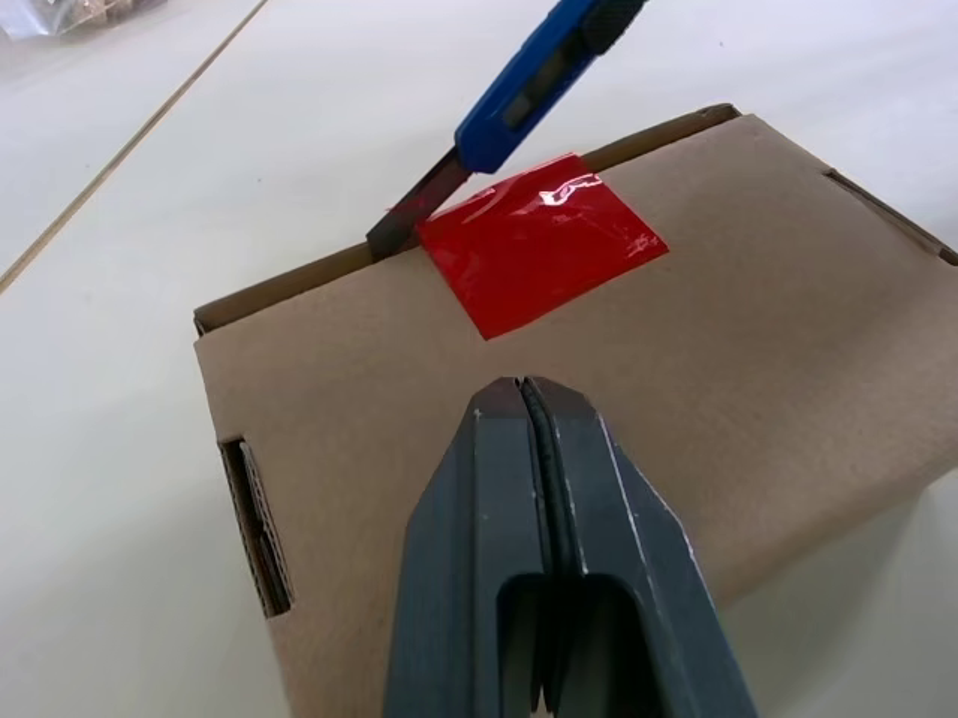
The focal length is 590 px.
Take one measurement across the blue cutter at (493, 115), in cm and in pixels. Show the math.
Real size ≈ 1.3 cm
Endpoints: (478, 101), (521, 141)
Size in pixels = sqrt((521 - 478)^2 + (141 - 101)^2) = 59 px
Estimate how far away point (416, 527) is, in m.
0.07
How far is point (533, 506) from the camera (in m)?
0.06
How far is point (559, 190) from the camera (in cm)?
13.7
